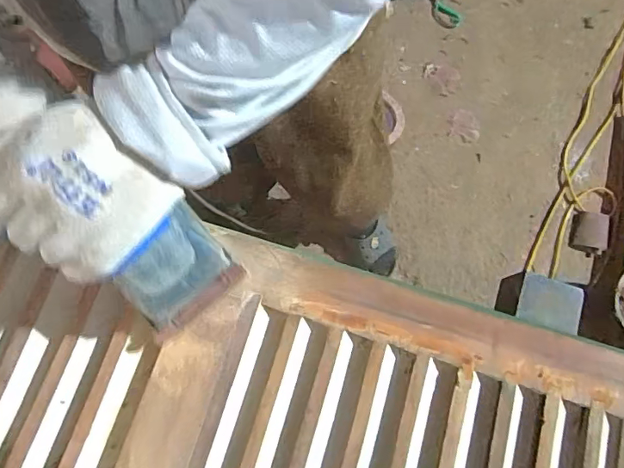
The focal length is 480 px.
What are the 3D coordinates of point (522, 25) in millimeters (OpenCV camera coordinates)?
(617, -609, 1378)

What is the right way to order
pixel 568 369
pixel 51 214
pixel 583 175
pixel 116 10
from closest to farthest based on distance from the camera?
pixel 51 214 → pixel 116 10 → pixel 568 369 → pixel 583 175

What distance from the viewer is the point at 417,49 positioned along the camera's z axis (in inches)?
53.15

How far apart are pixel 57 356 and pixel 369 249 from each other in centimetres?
80.9

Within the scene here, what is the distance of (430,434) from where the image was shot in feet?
1.410

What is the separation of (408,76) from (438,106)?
0.389ft

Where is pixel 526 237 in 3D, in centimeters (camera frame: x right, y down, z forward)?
(57.1, 1.1, 124.2)

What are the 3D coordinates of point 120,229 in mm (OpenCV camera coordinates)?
(-116, -3, 303)

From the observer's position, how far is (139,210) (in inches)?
12.15

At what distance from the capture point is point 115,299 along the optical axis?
461mm

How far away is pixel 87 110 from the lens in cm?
30.2

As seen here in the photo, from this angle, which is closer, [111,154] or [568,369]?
[111,154]

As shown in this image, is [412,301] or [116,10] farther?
[412,301]

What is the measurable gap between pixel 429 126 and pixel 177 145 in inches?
43.72

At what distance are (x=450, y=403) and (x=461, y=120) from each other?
1.046 metres

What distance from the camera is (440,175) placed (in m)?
1.293

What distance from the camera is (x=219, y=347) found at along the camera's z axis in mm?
449

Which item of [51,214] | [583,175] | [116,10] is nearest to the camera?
[51,214]

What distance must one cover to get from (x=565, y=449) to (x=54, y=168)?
463 millimetres

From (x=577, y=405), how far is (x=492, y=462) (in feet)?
0.303

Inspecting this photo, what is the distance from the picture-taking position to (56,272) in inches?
18.29

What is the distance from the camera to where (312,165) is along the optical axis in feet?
2.279

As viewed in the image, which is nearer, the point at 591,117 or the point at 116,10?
the point at 116,10
